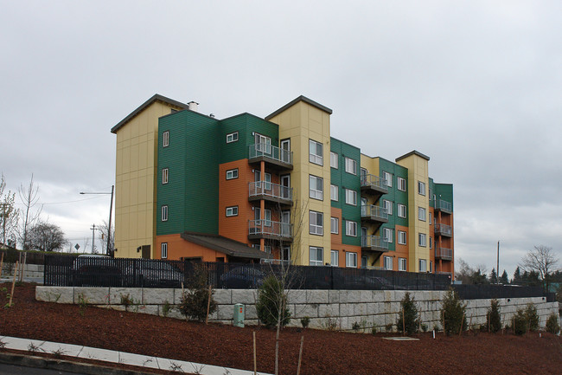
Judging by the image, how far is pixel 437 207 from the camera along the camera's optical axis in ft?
204

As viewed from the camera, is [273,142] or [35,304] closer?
[35,304]

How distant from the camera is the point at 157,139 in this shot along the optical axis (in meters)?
38.2

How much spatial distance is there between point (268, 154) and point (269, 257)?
773 centimetres

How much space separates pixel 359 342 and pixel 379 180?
32387mm

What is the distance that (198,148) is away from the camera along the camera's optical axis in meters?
36.5

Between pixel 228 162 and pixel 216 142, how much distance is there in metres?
1.90

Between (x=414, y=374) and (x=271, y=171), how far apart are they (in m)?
25.4

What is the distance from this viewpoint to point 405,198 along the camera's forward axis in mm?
55000

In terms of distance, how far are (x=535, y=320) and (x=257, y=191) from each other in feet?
76.0

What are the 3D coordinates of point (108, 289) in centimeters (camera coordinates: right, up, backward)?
(-558, -330, -1661)

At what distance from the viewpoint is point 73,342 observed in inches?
475

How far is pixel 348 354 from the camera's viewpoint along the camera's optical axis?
1472 centimetres

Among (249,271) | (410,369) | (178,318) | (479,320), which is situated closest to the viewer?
(410,369)

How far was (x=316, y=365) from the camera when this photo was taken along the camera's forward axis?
42.7 ft

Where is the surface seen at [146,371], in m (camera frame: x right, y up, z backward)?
(-2.78, -3.79, -10.62)

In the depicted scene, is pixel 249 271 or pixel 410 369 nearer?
pixel 410 369

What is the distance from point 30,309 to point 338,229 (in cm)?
3057

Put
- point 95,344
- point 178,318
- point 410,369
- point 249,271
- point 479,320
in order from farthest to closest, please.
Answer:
point 479,320 → point 249,271 → point 178,318 → point 410,369 → point 95,344

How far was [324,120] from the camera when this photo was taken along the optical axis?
4038cm

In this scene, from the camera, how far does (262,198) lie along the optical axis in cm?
3494

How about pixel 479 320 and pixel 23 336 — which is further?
pixel 479 320

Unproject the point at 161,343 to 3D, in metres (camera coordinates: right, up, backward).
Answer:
(-2.98, -3.88, -12.80)
